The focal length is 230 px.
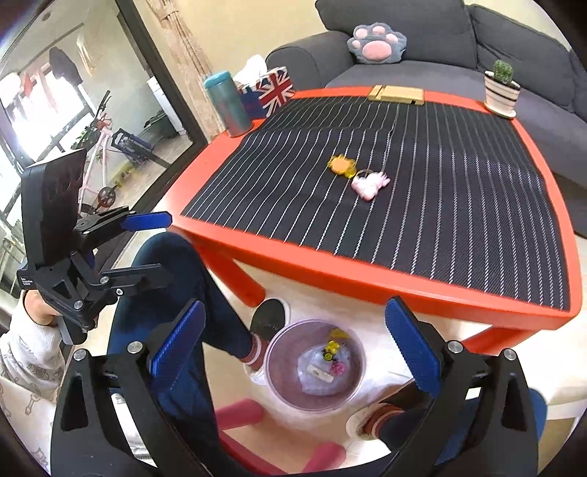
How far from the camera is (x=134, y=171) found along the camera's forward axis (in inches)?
82.45

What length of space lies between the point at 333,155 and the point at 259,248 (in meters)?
0.18

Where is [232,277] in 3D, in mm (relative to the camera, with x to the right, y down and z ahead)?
(-171, 111, 615)

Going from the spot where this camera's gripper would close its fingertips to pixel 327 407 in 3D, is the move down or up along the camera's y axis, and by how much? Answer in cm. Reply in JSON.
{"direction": "down", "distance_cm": 29.2}

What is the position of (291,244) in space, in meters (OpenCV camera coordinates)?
(-0.001, 0.007, 0.249)

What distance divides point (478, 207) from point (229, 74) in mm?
511

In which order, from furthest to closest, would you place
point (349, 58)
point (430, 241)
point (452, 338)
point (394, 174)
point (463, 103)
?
point (349, 58) → point (452, 338) → point (463, 103) → point (394, 174) → point (430, 241)

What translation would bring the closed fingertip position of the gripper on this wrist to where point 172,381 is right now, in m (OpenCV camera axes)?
(-0.048, 0.019, -0.064)

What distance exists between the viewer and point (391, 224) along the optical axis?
0.23 m

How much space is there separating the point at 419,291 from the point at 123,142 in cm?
197.6

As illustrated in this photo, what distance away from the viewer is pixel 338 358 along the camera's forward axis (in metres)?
0.53

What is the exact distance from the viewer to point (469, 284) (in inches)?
6.29

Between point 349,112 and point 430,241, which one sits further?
point 349,112

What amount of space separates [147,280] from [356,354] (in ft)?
1.58

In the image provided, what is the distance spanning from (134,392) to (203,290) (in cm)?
30.9

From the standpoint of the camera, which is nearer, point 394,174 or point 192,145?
point 394,174

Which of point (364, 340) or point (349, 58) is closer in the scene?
point (364, 340)

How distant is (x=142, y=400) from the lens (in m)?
0.04

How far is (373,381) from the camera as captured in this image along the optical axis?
50.2 centimetres

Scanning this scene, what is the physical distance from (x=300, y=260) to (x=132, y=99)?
3.06m

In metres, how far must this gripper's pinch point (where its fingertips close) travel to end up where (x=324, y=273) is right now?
0.09

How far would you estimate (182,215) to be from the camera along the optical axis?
1.166ft

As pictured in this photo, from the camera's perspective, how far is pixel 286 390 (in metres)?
0.44

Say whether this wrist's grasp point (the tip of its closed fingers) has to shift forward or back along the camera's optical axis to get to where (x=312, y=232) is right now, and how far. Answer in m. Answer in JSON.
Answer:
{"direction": "forward", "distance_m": 0.120}

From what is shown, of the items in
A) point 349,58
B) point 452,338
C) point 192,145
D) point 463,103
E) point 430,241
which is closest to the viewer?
point 430,241

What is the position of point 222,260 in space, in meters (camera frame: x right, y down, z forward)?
(-0.182, 0.059, 0.560)

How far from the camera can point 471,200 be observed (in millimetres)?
207
